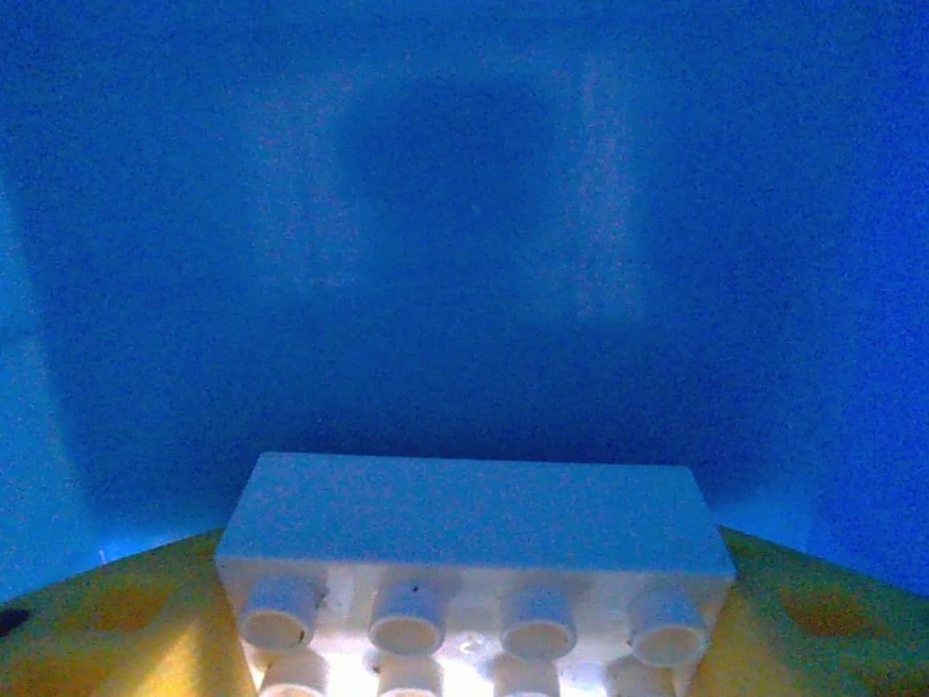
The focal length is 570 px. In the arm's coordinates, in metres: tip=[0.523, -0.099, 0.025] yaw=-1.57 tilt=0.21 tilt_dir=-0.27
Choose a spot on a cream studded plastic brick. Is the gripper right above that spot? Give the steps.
Cream studded plastic brick: at (472, 530)
Spot straight below the gripper: (472, 555)
Offset right in the picture ≈ -0.001 m
Offset up in the picture ≈ 0.018 m
Picture right, in the arm's axes = (cos(yaw), sin(yaw)) = (cos(-1.57), sin(-1.57)) = (0.001, -1.000)
Picture up, in the arm's axes = (-sin(yaw), cos(yaw)) = (1.000, 0.001)
Move = offset right × picture right + offset up × picture up = -0.001 × (0.001, -1.000) + 0.018 × (1.000, 0.001) = (0.018, 0.001) m
Target = tip + move = (0.523, -0.099) + (0.018, 0.001) = (0.541, -0.098) m
Distance to move = √(0.018² + 0.001²) = 0.018 m
Lined up (within 0.02 m)? 0.018 < 0.02, so yes
